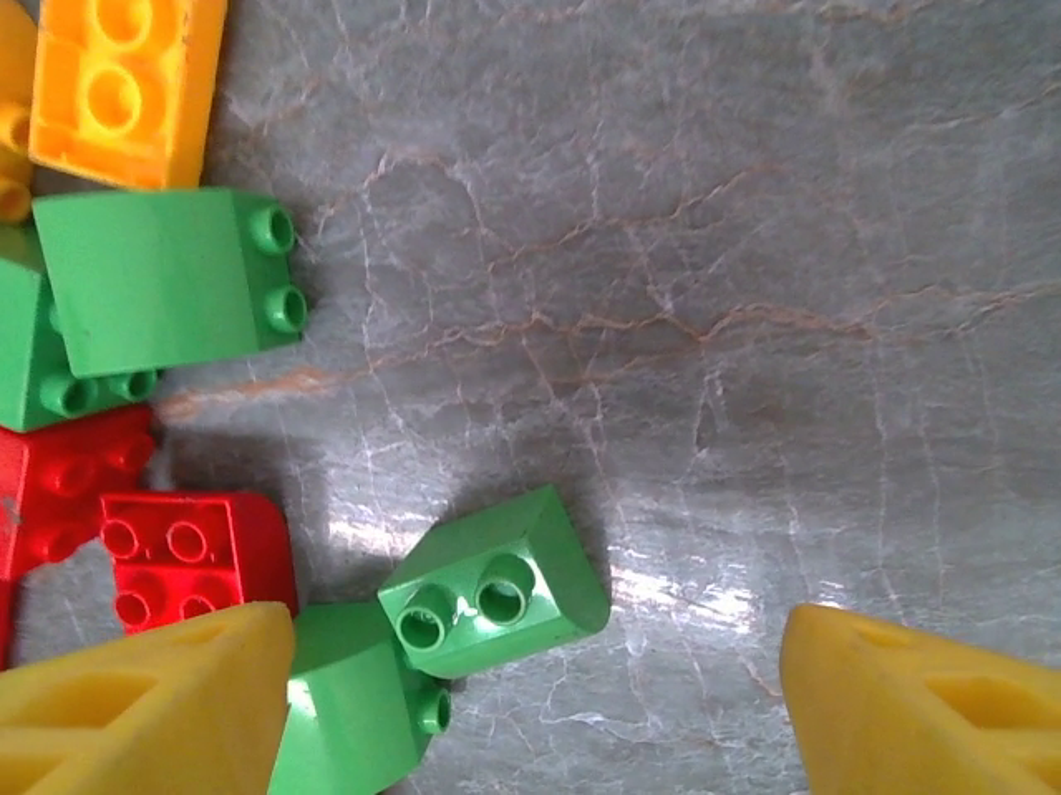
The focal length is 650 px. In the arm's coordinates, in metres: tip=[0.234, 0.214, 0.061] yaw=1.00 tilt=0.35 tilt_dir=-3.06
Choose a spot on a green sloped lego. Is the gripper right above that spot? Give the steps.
Green sloped lego: pixel (494, 582)
Spot straight below the gripper: (572, 553)
Offset right in the picture ≈ -0.012 m
Offset up in the picture ≈ 0.000 m
Picture right, in the arm's axes = (cos(yaw), sin(yaw)) = (cos(1.00), sin(1.00)) = (0.540, 0.841)
Picture up, in the arm's axes = (-sin(yaw), cos(yaw)) = (-0.841, 0.540)
Move = offset right × picture right + offset up × picture up = -0.012 × (0.540, 0.841) + 0.000 × (-0.841, 0.540) = (-0.006, -0.010) m
Target = tip + move = (0.234, 0.214) + (-0.006, -0.010) = (0.228, 0.204) m
Length of the move = √((-0.006)² + (-0.010)²) = 0.012 m
Lined up (within 0.02 m)? 0.012 < 0.02, so yes
